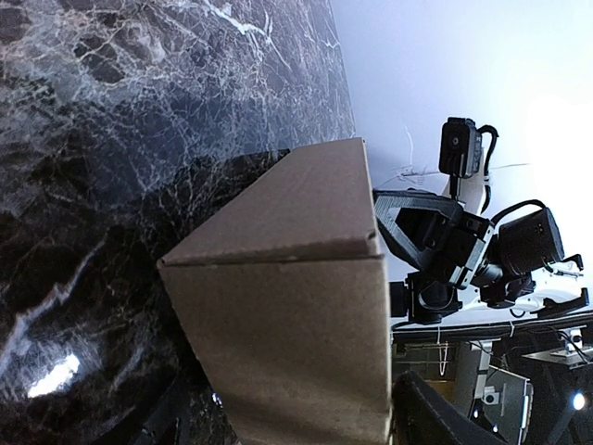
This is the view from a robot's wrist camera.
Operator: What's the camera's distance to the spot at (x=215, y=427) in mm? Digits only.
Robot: 115
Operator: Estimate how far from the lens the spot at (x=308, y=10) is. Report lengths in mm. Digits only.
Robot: 323
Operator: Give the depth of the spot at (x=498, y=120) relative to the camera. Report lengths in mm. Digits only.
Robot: 543
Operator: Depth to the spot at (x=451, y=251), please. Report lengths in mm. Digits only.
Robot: 245
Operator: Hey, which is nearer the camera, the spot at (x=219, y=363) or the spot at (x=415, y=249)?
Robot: spot at (x=219, y=363)
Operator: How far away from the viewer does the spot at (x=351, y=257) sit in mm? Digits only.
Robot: 61
